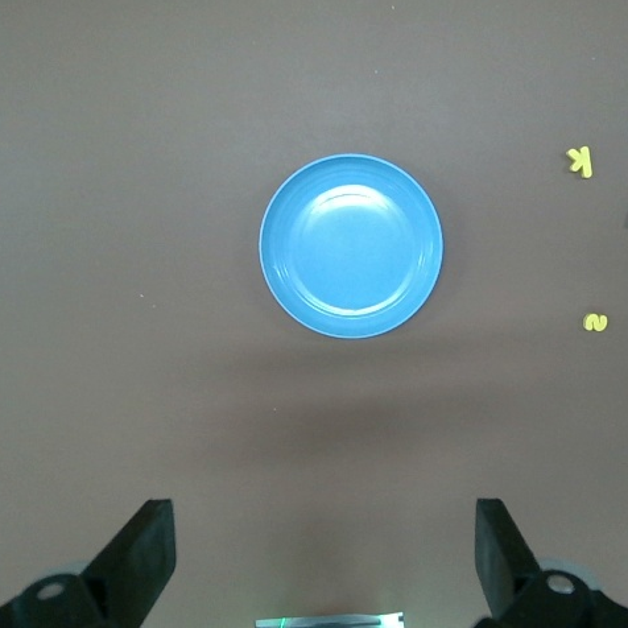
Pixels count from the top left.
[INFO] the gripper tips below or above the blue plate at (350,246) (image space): below
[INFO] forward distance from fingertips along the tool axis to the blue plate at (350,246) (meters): 0.41
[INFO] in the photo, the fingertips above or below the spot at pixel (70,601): above
